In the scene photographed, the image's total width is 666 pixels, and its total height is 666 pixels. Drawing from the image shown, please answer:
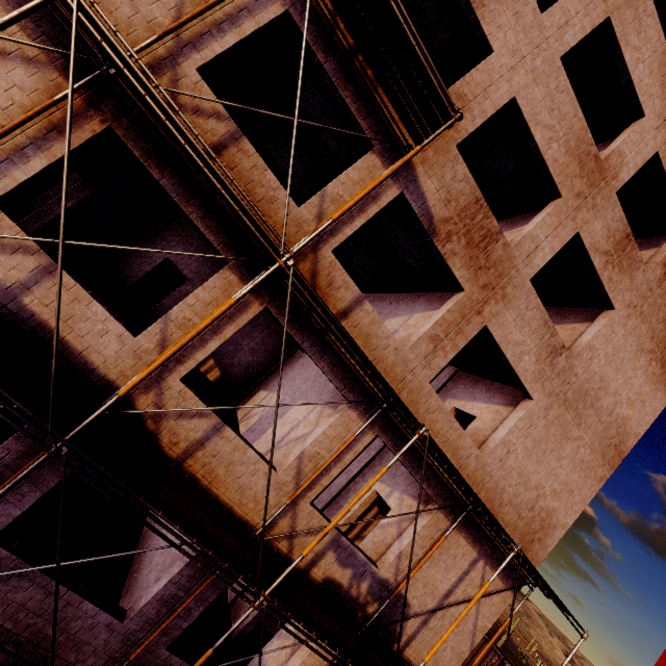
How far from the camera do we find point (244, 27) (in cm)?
614

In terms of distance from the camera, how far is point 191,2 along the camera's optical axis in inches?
230

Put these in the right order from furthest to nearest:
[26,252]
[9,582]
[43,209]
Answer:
[43,209] → [9,582] → [26,252]

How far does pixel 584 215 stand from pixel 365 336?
7.39m

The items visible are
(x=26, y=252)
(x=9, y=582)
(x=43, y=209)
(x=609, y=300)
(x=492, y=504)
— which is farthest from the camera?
(x=609, y=300)

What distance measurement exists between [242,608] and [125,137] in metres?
13.4

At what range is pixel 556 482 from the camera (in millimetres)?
10164

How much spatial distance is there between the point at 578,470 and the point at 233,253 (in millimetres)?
11932

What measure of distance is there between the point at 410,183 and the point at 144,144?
535cm

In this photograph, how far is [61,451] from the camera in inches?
173

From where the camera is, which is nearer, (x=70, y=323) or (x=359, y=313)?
(x=70, y=323)

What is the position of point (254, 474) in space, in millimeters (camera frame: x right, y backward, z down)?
(-1673, -7090, 3002)

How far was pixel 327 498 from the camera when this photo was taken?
12172 millimetres

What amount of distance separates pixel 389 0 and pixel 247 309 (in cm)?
560

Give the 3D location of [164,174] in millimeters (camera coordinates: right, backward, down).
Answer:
(-3018, -5980, -2850)

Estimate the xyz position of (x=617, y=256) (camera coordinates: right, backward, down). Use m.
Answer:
(8.54, -9.99, -2.30)

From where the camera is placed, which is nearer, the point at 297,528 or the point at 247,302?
the point at 247,302

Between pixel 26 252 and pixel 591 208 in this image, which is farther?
pixel 591 208

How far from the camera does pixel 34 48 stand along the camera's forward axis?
5.23 m

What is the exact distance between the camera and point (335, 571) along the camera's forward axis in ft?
26.2

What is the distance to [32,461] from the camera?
5.58 metres

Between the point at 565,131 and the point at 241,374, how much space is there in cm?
1374

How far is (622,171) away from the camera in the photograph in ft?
31.8
